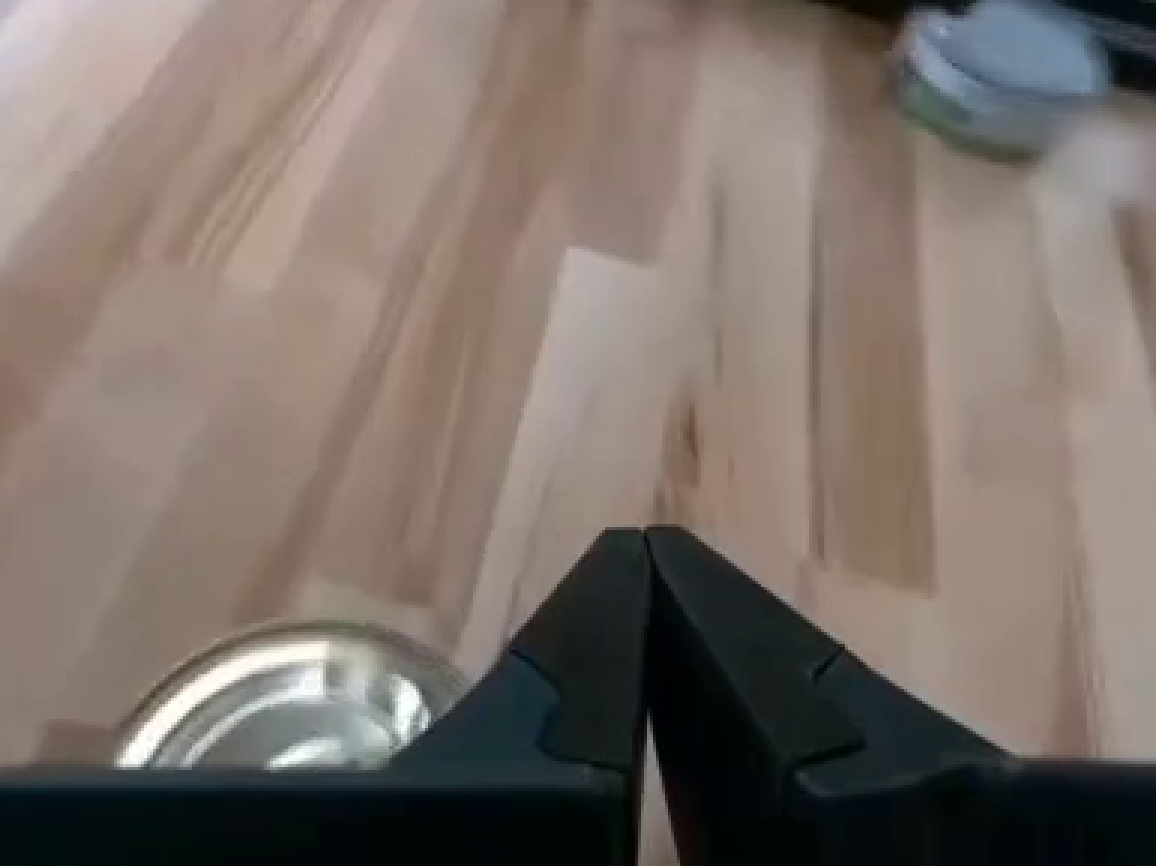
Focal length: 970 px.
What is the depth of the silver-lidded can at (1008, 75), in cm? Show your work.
True size ≈ 8.2 cm
Edge pixels: (904, 33), (1088, 107)
Size in the image = √((1088 − 904)² + (107 − 33)²) = 198 px
Depth = focal length × true size / size in the image = 970 × 8.2 / 198 = 40.2 cm
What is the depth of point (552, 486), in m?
0.282
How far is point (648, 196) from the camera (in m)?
0.362
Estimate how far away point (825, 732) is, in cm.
6.2
